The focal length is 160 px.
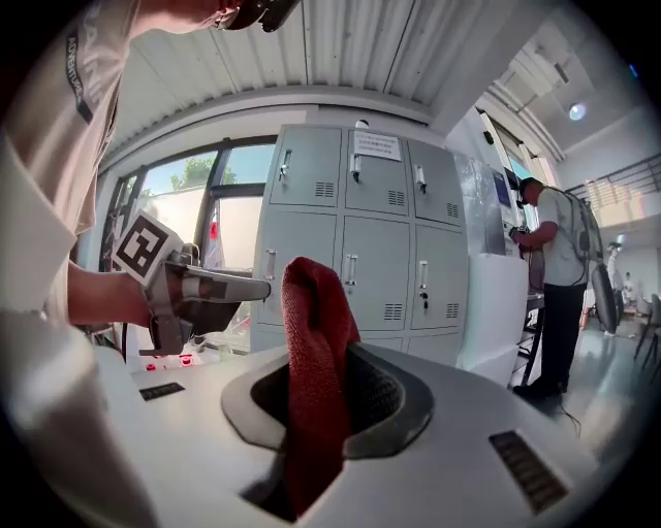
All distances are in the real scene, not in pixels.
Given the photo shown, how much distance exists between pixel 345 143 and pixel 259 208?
3.618 ft

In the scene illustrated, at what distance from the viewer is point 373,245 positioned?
0.57 meters

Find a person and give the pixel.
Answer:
(558,269)

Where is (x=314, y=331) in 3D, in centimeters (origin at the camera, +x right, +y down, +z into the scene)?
(-1.1, 4.3, 9.5)

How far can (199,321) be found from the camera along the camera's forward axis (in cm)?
16.6

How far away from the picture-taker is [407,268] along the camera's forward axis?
568 millimetres

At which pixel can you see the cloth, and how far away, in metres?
(316, 351), 0.083 metres

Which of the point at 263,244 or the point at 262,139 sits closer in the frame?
the point at 263,244

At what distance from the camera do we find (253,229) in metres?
1.39

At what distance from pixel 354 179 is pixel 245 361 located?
0.66 m

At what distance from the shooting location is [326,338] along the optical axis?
3.75 inches

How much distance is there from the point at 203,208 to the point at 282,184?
1287 mm

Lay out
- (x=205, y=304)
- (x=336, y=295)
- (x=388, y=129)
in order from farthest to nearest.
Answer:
(x=388, y=129) > (x=205, y=304) > (x=336, y=295)

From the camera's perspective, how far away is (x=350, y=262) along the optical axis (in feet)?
1.83

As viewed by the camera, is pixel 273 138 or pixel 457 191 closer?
pixel 457 191

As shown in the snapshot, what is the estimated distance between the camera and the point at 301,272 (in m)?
0.11

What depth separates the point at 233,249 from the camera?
1378 millimetres

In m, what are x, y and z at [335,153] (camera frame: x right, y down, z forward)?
(0.014, -0.481, 0.587)

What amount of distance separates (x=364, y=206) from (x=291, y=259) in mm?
337
